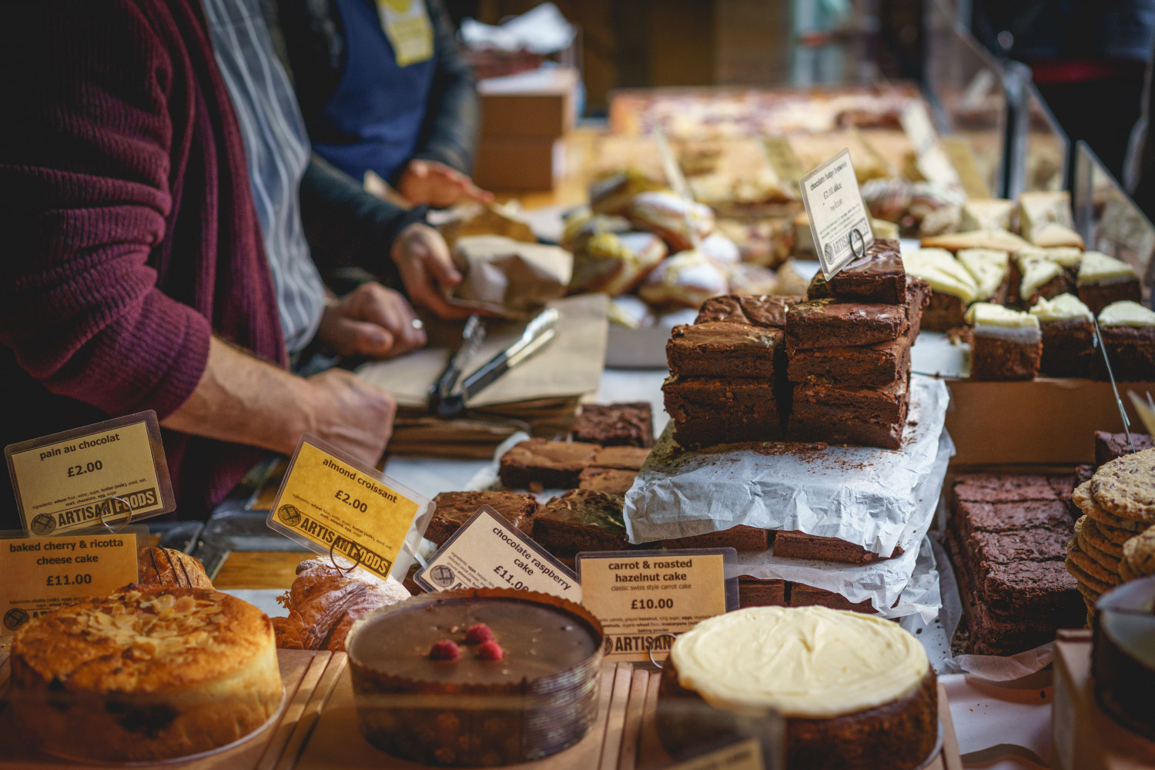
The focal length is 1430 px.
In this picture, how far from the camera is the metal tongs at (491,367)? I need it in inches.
Approx. 54.6 in.

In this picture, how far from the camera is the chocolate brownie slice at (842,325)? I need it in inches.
Approx. 40.4 in.

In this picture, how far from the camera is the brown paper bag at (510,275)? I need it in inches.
Approx. 60.3 in.

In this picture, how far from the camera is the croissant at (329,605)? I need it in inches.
Approx. 37.6 in.

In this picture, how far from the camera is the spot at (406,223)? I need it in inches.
Approx. 60.6 in.

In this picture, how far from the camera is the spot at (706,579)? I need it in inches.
Approx. 35.5 in.

